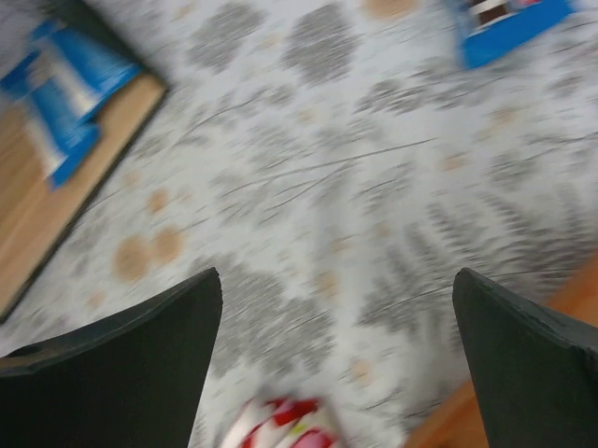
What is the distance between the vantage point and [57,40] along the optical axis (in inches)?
14.26

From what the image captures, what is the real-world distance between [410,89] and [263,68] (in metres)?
0.118

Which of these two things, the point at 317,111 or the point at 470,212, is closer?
the point at 470,212

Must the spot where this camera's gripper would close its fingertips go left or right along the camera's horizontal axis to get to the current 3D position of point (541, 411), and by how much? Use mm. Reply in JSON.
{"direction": "right", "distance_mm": 37}

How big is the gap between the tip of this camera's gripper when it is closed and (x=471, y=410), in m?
0.102

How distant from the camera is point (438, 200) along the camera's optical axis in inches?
9.49

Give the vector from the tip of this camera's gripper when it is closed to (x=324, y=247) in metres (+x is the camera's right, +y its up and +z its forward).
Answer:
(0.004, 0.004, 0.123)

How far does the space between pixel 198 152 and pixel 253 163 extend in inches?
2.13

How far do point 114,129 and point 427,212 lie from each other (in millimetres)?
269

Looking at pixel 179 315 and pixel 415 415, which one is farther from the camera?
pixel 415 415

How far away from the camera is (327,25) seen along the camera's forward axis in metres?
0.291

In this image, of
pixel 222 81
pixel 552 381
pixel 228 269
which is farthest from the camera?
pixel 222 81

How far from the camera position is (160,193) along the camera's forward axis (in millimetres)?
344

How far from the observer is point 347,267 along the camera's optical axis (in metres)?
0.263

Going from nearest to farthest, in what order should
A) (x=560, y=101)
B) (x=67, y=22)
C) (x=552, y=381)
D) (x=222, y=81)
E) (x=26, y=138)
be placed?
(x=552, y=381)
(x=560, y=101)
(x=222, y=81)
(x=67, y=22)
(x=26, y=138)

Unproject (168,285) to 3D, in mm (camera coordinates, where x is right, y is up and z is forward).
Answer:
(-102, -48, 329)

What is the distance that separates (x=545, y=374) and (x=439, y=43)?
0.761 feet

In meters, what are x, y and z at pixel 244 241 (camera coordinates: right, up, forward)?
(-0.039, -0.013, 0.302)

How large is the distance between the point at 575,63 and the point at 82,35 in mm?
373

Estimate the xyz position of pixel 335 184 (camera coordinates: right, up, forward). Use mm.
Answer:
(25, 27, 273)

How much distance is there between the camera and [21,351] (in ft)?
0.276

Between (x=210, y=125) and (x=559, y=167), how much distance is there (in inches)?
9.78

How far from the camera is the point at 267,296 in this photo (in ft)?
0.942

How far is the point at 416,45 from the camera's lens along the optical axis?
0.259 m

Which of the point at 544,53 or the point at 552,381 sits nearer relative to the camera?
the point at 552,381

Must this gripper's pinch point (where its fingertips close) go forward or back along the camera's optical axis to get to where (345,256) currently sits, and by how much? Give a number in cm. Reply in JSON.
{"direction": "forward", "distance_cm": 11.6}

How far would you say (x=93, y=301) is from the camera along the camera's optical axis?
14.34 inches
